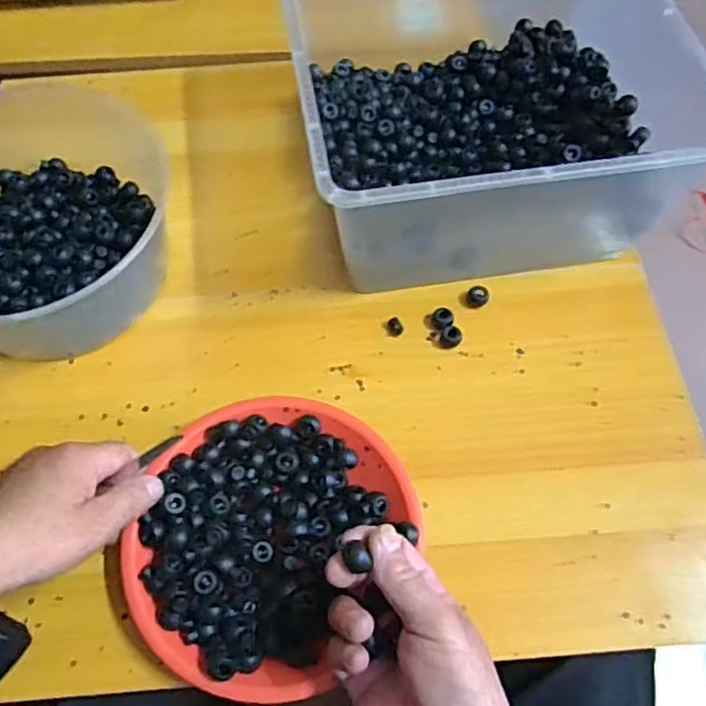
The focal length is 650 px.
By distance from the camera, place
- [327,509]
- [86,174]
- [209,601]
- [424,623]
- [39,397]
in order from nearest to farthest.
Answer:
[424,623] → [209,601] → [327,509] → [39,397] → [86,174]

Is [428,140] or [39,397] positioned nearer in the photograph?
[39,397]

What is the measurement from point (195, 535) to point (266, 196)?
317 mm

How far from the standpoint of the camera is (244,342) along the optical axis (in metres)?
0.529

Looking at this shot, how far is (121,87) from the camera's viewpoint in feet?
2.160

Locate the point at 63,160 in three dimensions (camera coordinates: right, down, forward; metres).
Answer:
(-0.258, -0.171, 0.570)

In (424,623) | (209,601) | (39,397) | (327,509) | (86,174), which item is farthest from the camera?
(86,174)

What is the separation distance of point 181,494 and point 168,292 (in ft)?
0.619

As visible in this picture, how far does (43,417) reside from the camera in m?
0.491

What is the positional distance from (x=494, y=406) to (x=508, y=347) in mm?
53

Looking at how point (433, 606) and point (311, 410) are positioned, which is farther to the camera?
point (311, 410)

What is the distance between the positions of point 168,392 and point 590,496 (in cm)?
32.8

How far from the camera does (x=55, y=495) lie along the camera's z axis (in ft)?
1.194

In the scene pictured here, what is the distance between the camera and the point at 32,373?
20.20 inches

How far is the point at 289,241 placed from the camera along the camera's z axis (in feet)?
1.881

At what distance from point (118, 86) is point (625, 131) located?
19.12 inches

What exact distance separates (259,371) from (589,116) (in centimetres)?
35.3

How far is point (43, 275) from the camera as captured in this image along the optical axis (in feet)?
1.687

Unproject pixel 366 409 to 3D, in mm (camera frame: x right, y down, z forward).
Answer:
(10, 44, 502)

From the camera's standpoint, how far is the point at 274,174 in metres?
0.610

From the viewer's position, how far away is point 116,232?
0.542 m

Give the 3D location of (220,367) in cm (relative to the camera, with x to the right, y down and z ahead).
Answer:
(-10.7, 1.2, 51.8)
